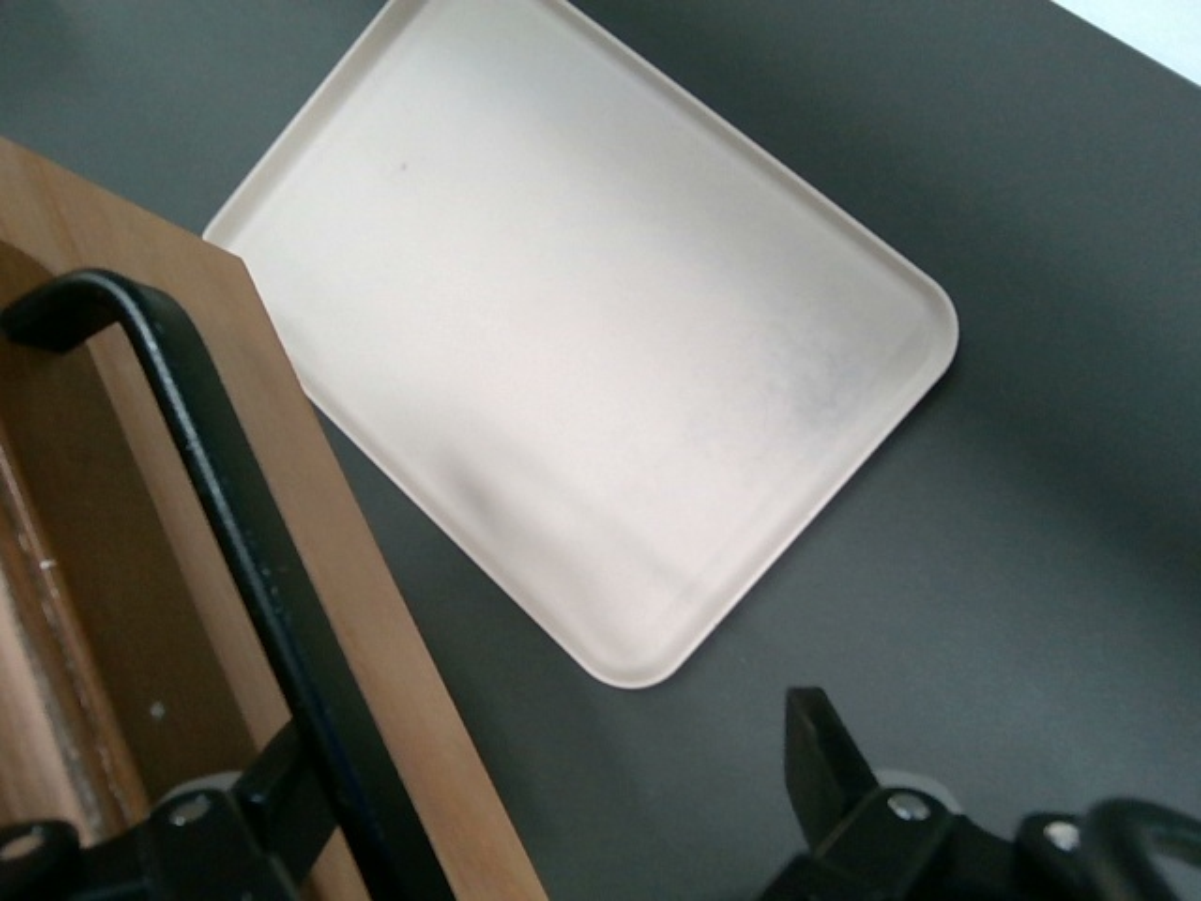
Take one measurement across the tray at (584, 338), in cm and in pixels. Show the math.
Real size ≈ 38.7 cm
Opposite edges: (324, 83), (810, 520)
Apparent size = sqrt((810 - 324)^2 + (520 - 83)^2) = 654 px
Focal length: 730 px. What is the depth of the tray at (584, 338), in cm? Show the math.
Depth = focal length * real size / apparent size = 730 * 38.7 / 654 = 43.2 cm
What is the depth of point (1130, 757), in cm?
34.9
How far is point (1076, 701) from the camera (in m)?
0.355
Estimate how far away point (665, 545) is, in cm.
39.2
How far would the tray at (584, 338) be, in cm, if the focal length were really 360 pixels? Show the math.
Depth = focal length * real size / apparent size = 360 * 38.7 / 654 = 21.3 cm
